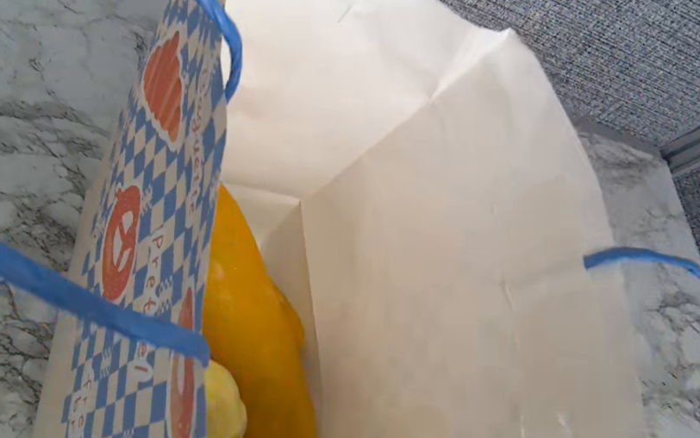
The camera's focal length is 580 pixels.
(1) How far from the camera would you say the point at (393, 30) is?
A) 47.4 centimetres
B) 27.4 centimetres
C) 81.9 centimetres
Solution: B
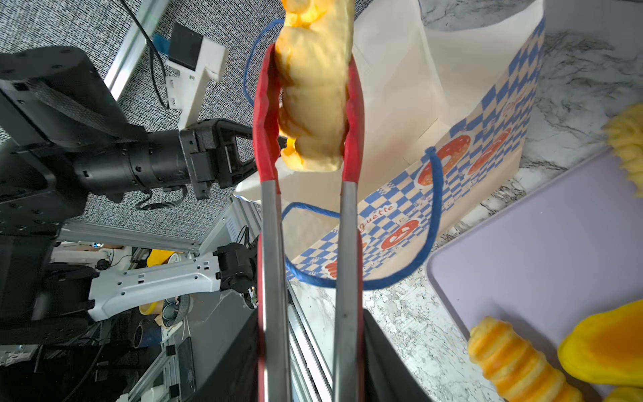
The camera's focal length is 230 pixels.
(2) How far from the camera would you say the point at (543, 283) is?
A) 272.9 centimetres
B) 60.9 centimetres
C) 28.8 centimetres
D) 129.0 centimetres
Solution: C
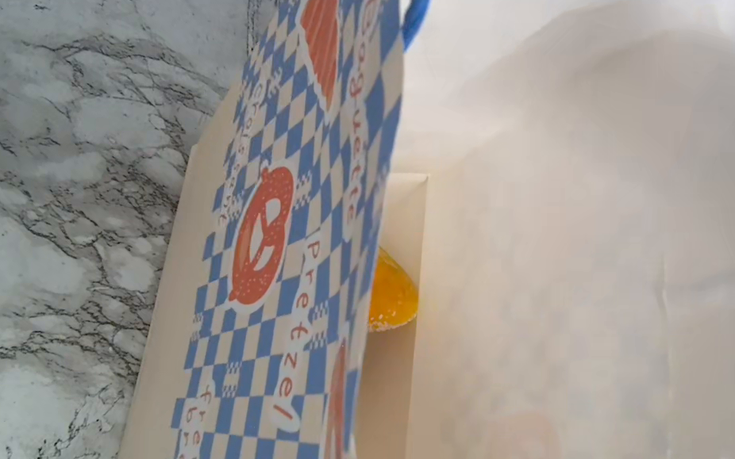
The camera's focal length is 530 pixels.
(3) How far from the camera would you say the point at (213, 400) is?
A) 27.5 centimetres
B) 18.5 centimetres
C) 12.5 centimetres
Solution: C
